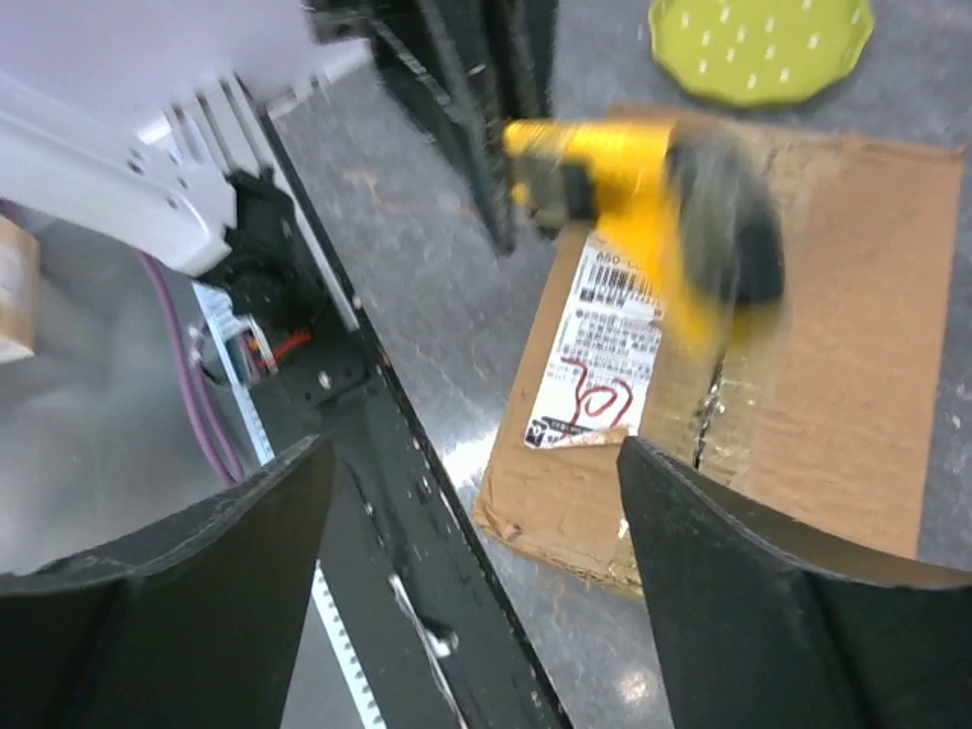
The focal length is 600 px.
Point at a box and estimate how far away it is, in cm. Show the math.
Location: (811, 418)
Edges: (530, 334), (935, 390)
Span in the image = √((935 - 530)² + (390 - 334)²) = 409 px
True span ≈ 18.8 cm
Distance = focal length × true span / span in the image = 600 × 18.8 / 409 = 27.6 cm
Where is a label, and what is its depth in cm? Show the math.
Location: (593, 394)
Edges: (554, 339), (652, 368)
Span in the image = √((652 - 554)² + (368 - 339)²) = 102 px
True span ≈ 5.1 cm
Distance = focal length × true span / span in the image = 600 × 5.1 / 102 = 30.0 cm
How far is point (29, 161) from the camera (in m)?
0.308
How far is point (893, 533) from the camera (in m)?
0.251
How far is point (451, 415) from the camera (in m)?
0.497
